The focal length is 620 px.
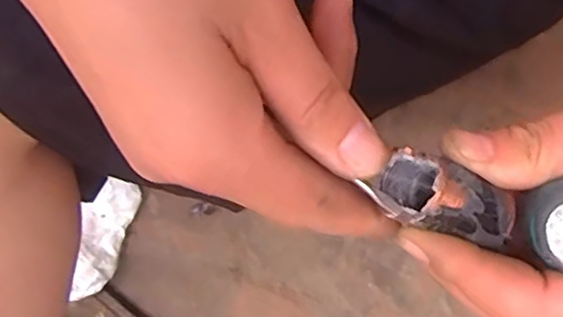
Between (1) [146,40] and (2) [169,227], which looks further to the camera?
(2) [169,227]

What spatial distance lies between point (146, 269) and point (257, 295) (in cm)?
12.6

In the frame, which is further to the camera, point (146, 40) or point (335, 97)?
point (335, 97)

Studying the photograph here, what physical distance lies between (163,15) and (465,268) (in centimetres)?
10.8

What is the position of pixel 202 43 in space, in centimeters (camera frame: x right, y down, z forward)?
(-1.9, -2.8, 15.5)

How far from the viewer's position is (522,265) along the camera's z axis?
0.172 meters

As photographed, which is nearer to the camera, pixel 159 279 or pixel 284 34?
pixel 284 34

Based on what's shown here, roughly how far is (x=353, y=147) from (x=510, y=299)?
6.1 cm

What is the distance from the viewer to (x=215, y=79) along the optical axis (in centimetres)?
15.6

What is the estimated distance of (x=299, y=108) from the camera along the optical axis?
17.0cm

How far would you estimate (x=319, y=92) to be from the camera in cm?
17.0

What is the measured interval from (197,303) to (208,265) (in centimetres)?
4.2

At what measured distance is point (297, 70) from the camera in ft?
0.546

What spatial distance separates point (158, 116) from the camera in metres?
0.155

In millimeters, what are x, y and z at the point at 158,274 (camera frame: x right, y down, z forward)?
(-136, 128, 690)

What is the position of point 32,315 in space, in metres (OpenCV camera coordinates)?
(-0.150, 0.095, 0.380)

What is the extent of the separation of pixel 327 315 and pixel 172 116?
0.579 metres

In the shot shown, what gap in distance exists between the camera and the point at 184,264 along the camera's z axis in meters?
0.697

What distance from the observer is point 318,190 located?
0.179 m

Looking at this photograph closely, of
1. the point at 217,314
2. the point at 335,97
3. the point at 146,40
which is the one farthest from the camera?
the point at 217,314

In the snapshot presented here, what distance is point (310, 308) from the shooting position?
698 millimetres

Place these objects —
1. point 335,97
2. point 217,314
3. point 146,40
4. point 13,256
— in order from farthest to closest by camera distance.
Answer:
point 217,314, point 13,256, point 335,97, point 146,40

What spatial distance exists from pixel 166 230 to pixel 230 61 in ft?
1.845
